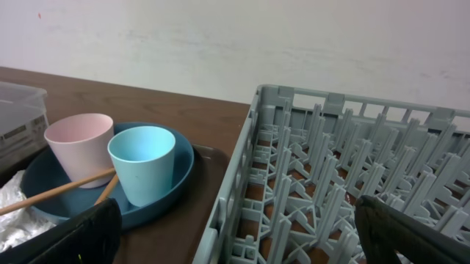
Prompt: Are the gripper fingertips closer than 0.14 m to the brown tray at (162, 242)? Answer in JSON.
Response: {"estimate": false}

